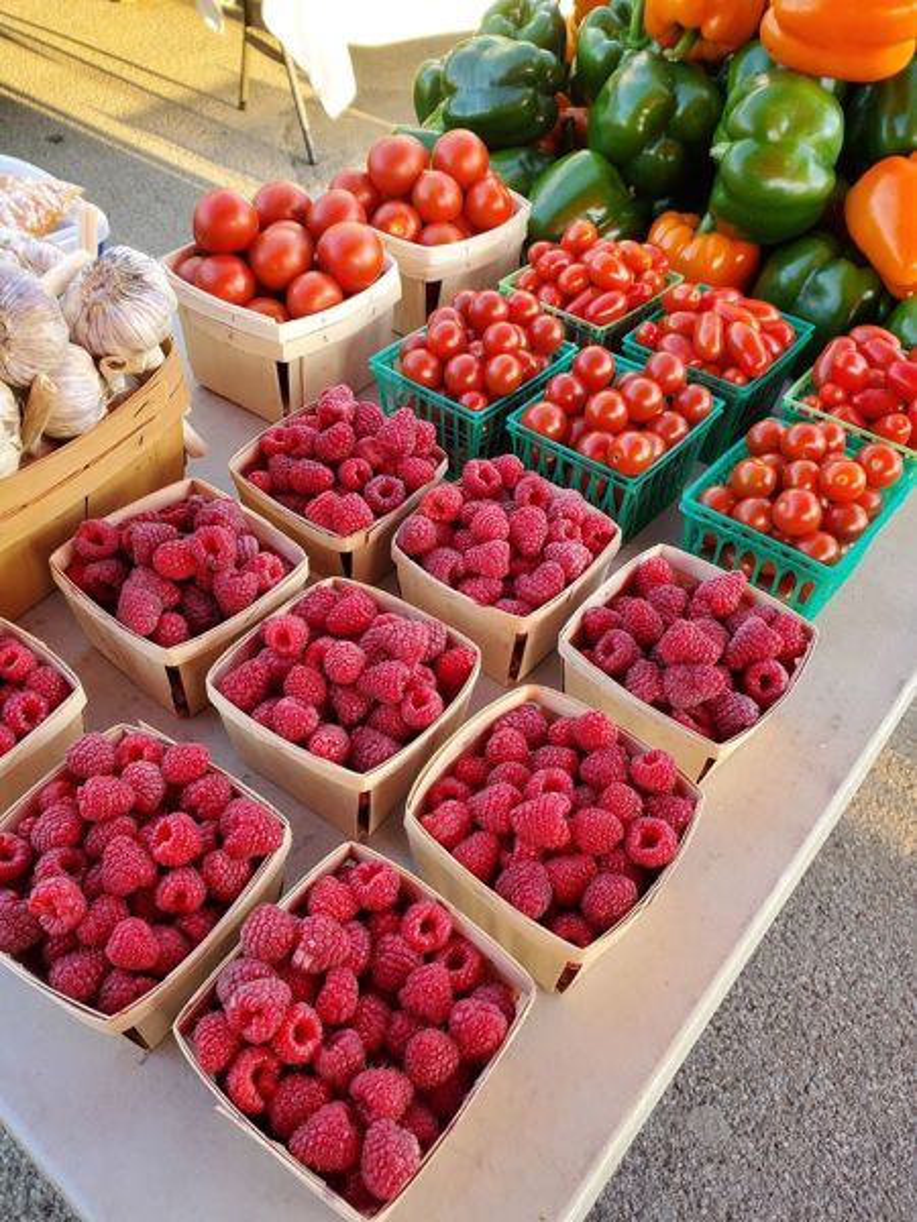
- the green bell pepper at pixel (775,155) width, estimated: 8 centimetres
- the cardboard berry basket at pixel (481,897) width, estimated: 12 centimetres
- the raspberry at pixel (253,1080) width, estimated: 2 centimetres
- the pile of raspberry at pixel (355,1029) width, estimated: 11 centimetres
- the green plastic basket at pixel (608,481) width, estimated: 9 centimetres
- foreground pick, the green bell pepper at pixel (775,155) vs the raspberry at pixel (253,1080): the raspberry
